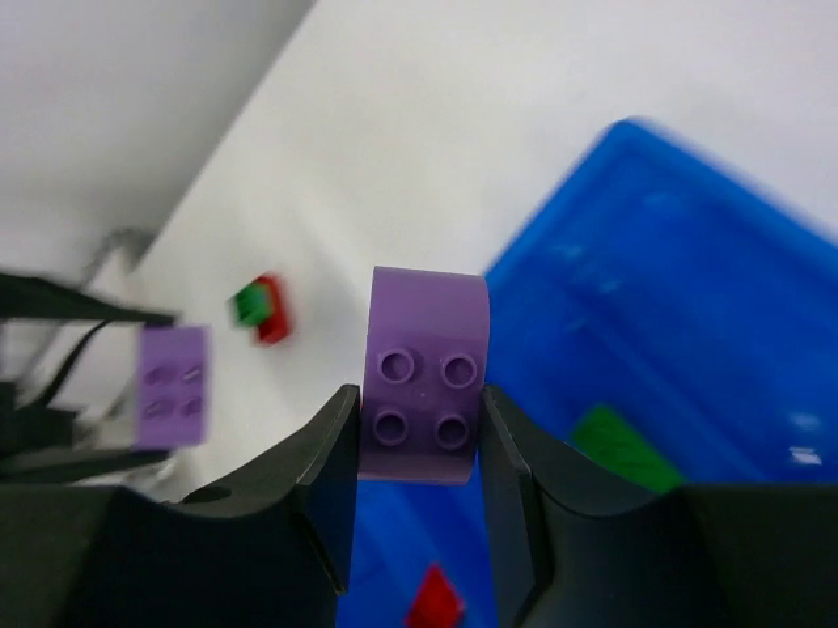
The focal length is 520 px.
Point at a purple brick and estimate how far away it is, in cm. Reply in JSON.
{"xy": [428, 317], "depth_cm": 13.2}
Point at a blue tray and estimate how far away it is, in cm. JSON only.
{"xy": [659, 295], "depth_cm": 31.2}
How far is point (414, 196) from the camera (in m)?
0.44
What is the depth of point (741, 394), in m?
0.28
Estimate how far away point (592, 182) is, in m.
0.27
